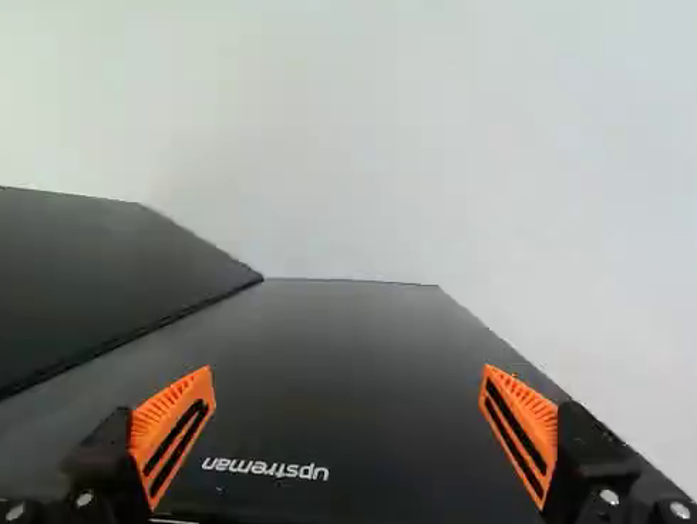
How far off is the spot at pixel (283, 88) from whoever took this picture? A rough figure will do. Don't use digits. -> ninety centimetres
How far off is the spot at pixel (652, 239) from whoever took this picture? A rough figure will do. Don't use digits. -> eighty-six centimetres
How far off is the spot at pixel (666, 372) from whoever took this picture? A rough figure will do. Don't use digits. -> eighty-eight centimetres
How far off is the spot at pixel (50, 375) from whoever took this picture? A rough figure will do. Don't use digits. -> twenty-nine centimetres
How far off is the spot at pixel (259, 137) from whoever took this picture? A rough figure will do. Don't use digits. -> ninety-one centimetres
How far off is the spot at pixel (246, 281) from whoever took this picture? A rough figure will do. Don't use digits. -> eighty-one centimetres
i need the depth for the spot at pixel (175, 154)
A rough figure will do. Don't use digits. -> ninety-four centimetres
